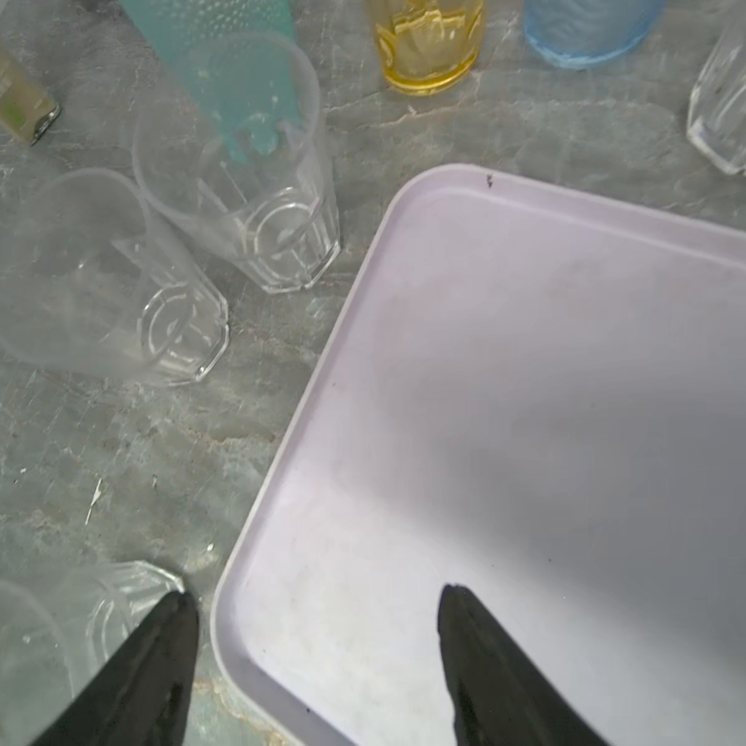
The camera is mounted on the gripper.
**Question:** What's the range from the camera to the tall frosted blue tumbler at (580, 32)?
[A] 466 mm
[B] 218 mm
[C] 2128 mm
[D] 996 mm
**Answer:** B

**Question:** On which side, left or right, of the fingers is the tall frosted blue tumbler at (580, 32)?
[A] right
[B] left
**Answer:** A

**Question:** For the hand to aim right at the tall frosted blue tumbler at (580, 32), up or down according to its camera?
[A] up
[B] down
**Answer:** A

